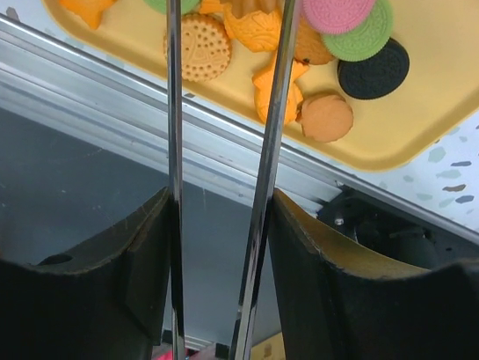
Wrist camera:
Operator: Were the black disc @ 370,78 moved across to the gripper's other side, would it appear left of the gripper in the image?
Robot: yes
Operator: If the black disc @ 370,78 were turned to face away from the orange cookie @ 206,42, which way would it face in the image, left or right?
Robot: right
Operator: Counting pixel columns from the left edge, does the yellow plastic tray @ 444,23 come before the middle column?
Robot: no
